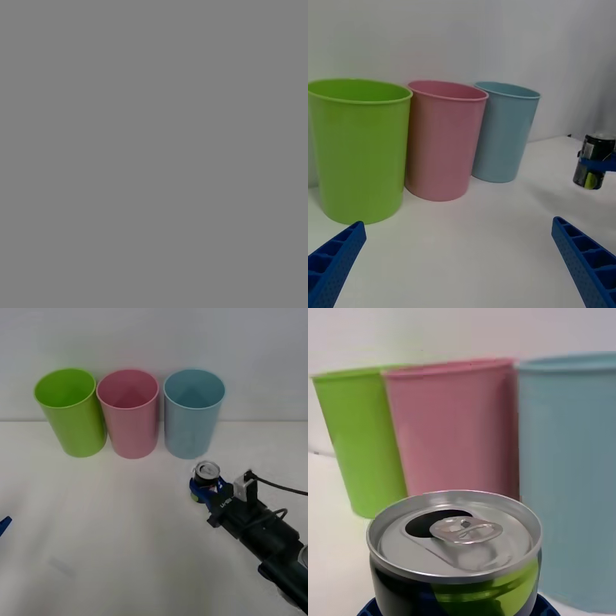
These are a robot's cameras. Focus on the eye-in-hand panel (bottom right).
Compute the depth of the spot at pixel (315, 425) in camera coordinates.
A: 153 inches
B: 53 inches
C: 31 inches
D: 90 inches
C
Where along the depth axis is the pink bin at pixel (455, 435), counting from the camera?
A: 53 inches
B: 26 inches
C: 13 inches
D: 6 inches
C
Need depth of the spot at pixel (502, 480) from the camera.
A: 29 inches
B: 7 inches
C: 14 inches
C
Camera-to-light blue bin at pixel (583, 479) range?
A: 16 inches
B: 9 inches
B
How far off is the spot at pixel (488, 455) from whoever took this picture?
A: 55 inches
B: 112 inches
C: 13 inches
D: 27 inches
C
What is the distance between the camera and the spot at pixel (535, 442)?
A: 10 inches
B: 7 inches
A
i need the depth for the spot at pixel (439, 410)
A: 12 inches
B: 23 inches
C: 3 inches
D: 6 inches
A
